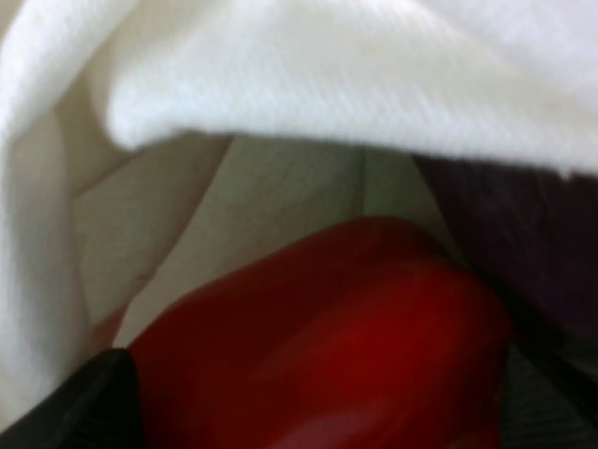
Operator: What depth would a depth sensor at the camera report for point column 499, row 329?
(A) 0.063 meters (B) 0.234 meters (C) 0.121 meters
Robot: C
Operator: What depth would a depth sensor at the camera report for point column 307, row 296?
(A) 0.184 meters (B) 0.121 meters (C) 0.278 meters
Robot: B
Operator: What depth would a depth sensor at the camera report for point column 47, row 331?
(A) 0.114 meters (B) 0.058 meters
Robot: A
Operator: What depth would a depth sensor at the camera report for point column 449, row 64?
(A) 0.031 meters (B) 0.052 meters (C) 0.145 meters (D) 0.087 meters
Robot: D
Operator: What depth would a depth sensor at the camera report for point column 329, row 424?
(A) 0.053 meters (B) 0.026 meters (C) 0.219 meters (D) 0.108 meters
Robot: D
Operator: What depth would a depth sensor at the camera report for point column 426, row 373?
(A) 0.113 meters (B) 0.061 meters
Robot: A
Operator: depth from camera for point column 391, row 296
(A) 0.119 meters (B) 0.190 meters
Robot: A
